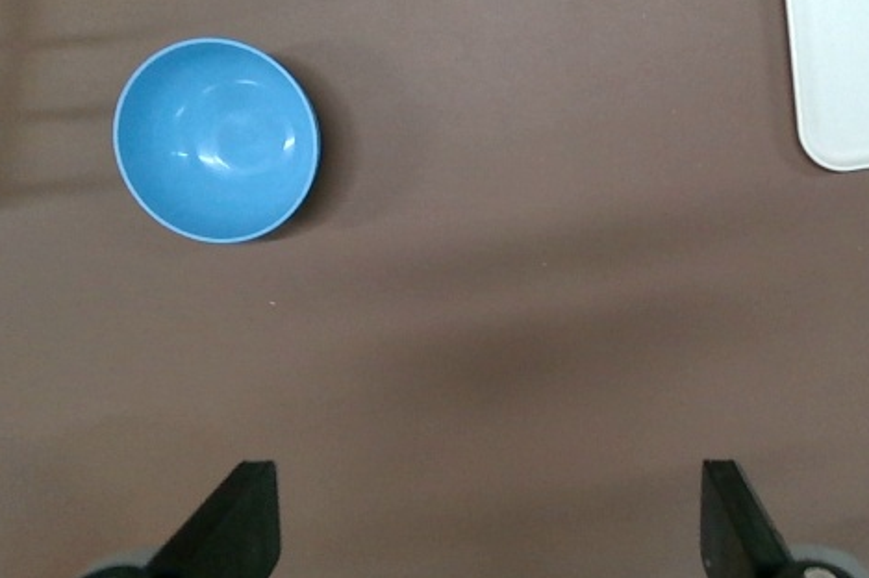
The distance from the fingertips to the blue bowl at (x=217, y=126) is 42 centimeters.
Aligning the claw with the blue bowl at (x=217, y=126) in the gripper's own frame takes 22 centimeters left and 9 centimeters up.
